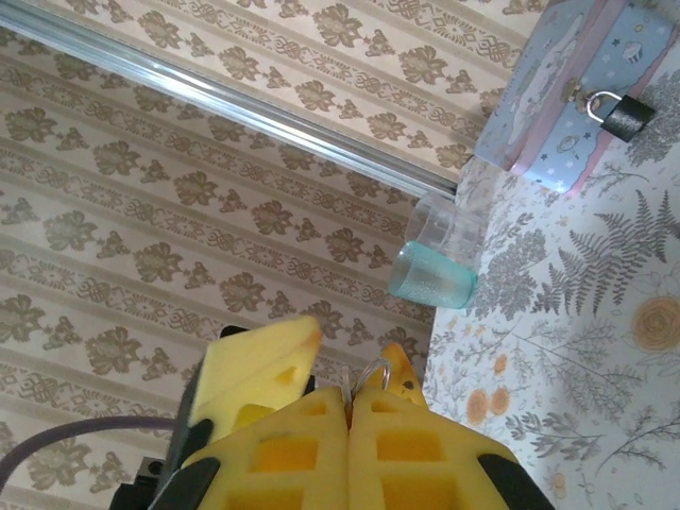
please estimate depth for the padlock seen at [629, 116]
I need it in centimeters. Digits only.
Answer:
35.8
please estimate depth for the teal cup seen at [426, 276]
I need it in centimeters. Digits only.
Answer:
52.3
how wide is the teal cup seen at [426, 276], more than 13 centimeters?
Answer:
No.
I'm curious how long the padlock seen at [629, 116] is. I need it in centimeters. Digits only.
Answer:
5.3
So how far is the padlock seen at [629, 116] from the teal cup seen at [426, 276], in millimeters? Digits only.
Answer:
265
